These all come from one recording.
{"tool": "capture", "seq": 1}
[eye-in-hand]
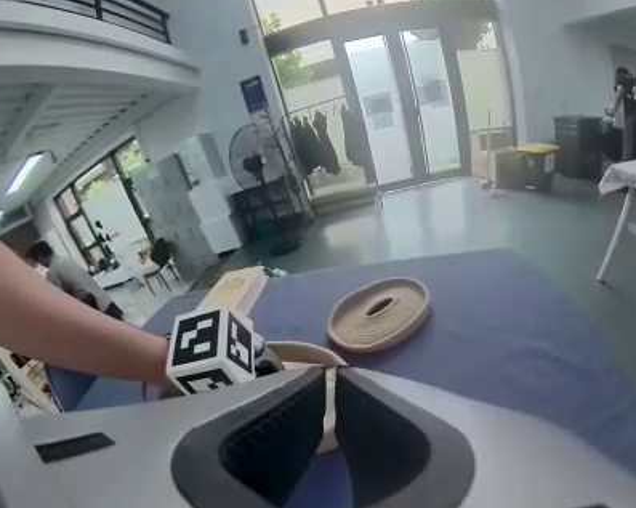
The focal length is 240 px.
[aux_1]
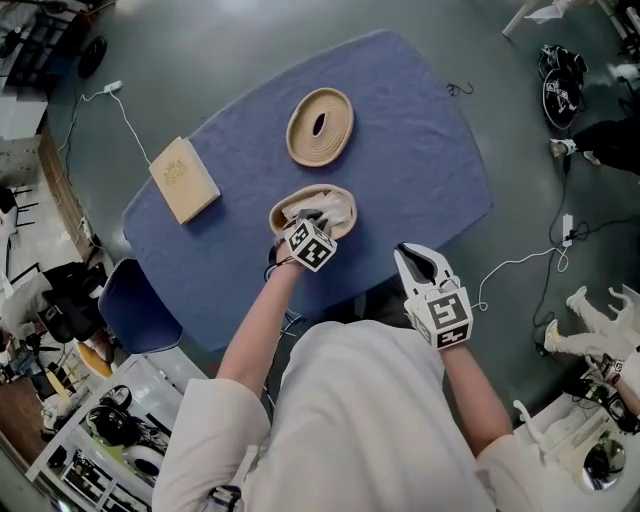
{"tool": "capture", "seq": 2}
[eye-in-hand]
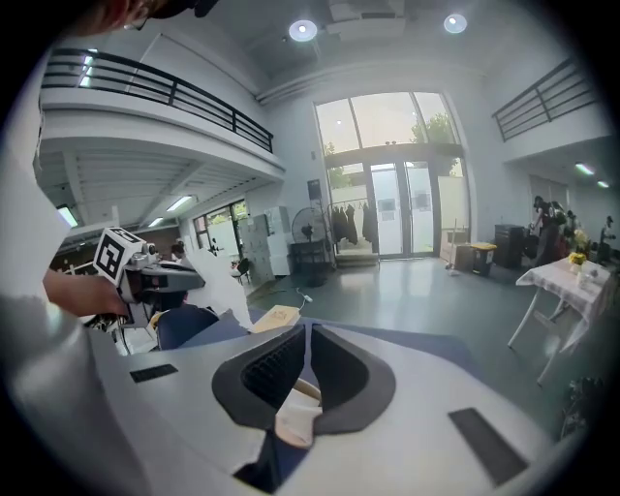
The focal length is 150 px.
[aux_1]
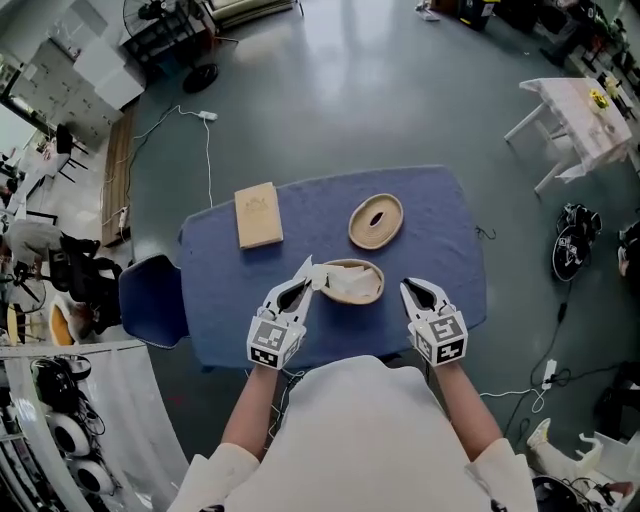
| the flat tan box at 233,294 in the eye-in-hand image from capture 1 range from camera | 0.65 meters |
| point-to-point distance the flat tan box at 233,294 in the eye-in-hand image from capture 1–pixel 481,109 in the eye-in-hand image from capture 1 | 4.26 meters |
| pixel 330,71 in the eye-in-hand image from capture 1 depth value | 2.88 meters |
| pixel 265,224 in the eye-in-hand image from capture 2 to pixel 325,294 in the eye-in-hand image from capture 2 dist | 2.24 meters |
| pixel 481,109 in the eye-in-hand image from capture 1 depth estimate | 2.92 meters |
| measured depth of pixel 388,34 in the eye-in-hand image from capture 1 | 2.57 meters |
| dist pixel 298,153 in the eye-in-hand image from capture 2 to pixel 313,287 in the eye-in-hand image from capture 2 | 3.08 meters |
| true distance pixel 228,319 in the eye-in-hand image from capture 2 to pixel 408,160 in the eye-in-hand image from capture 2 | 4.22 meters |
